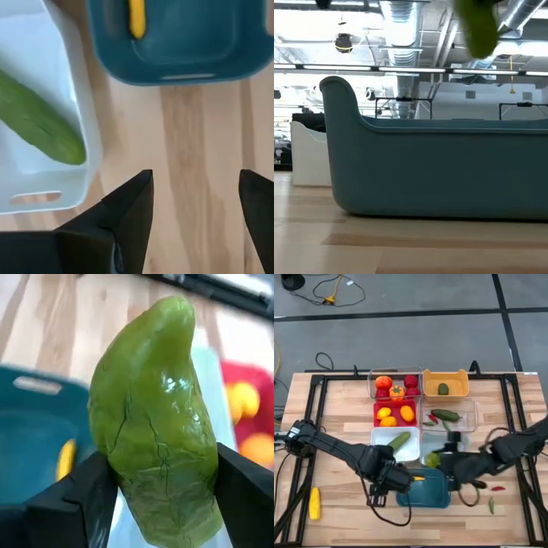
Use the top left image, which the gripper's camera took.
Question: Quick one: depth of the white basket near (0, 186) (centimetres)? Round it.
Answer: 30 centimetres.

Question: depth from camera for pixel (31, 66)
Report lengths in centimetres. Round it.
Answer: 29 centimetres.

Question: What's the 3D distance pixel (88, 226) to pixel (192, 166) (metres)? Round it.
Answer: 0.25 metres.

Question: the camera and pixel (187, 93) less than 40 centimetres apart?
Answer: Yes.

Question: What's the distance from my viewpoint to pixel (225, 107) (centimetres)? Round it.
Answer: 27 centimetres.

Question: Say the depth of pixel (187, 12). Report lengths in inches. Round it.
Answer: 10 inches.

